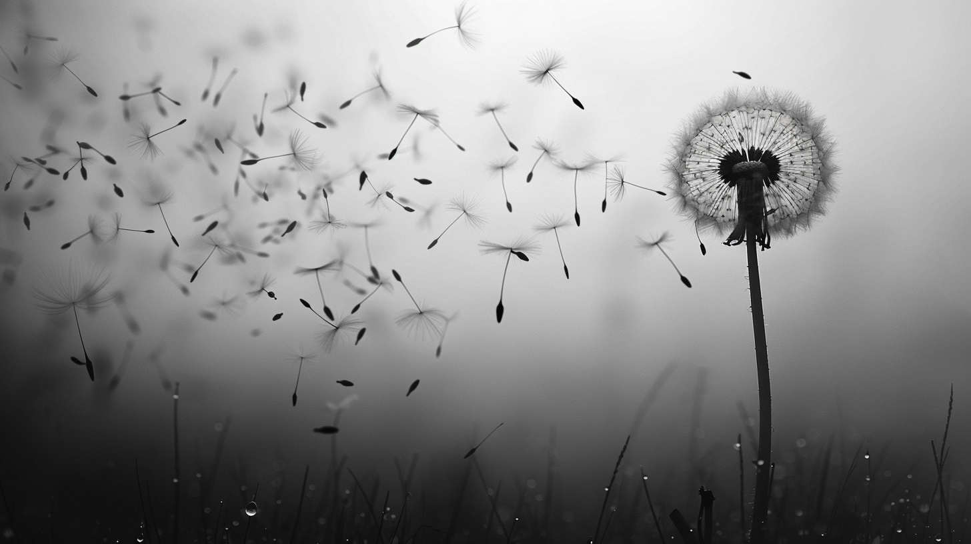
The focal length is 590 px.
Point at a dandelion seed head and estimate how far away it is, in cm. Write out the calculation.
Position in the image: (753, 141)
Endpoints: (666, 164), (831, 157)
Span in pixels = √((831 - 666)² + (164 - 157)²) = 165 px
True span ≈ 4.2 cm
Distance from the camera = focal length × true span / span in pixels = 590 × 4.2 / 165 = 15.0 cm
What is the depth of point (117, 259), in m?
0.17
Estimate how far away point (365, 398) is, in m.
0.17
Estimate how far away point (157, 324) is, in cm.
17.1
